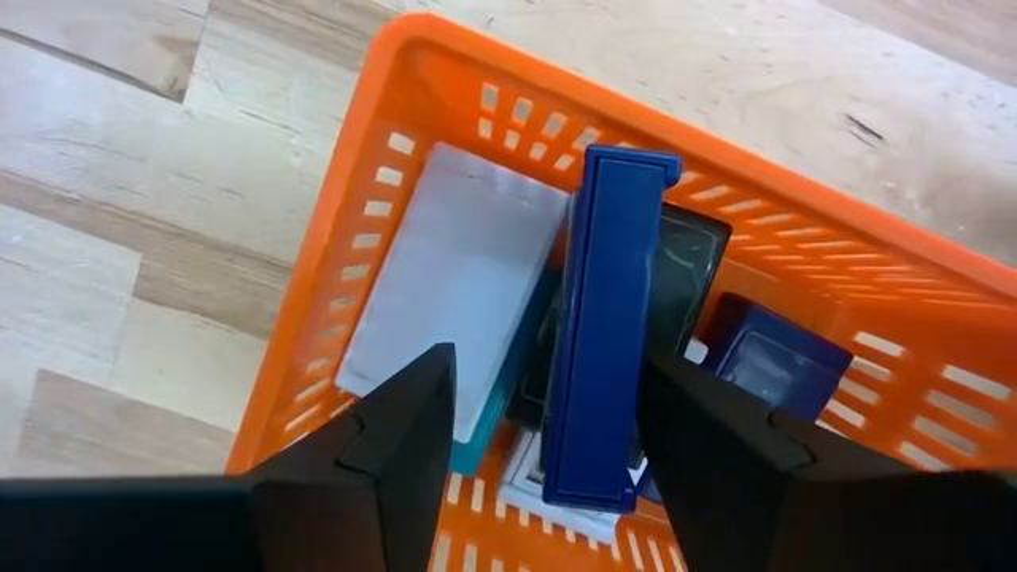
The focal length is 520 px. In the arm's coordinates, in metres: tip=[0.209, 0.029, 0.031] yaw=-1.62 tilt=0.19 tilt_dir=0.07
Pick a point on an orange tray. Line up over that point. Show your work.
Orange tray: at (892, 278)
Spot straight below the gripper: (556, 373)
Gap right in the image ≈ 0.080 m
Gap up in the image ≈ 0.019 m
Image right, in the arm's axes = (cos(yaw), sin(yaw)) = (cos(-1.62), sin(-1.62)) = (-0.049, -0.999)
Image up, in the arm's axes = (-sin(yaw), cos(yaw)) = (0.999, -0.049)
Move = gap right * image right + gap up * image up = 0.080 * (-0.049, -0.999) + 0.019 * (0.999, -0.049) = (0.015, -0.081) m
Goal = tip + move = (0.209, 0.029) + (0.015, -0.081) = (0.224, -0.052) m
Distance to move = sqrt(0.015^2 + (-0.081)^2) = 0.082 m
Lined up to begin with (within 0.02 m)? 0.082 >= 0.02, so no
